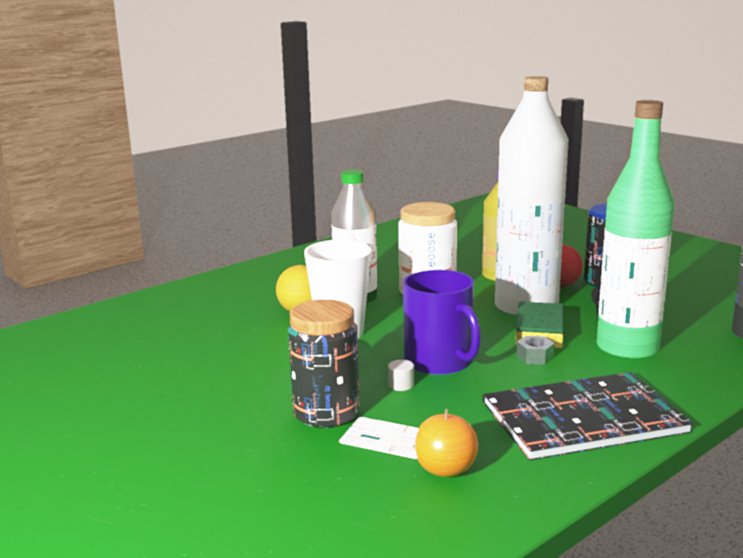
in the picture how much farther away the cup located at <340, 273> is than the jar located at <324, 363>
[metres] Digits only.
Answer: 0.189
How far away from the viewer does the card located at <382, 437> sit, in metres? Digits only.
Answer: 0.907
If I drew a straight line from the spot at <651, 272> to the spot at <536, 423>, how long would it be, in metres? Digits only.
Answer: 0.254
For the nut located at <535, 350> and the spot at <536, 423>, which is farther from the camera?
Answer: nut located at <535, 350>
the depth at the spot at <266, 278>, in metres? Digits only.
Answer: 1.353
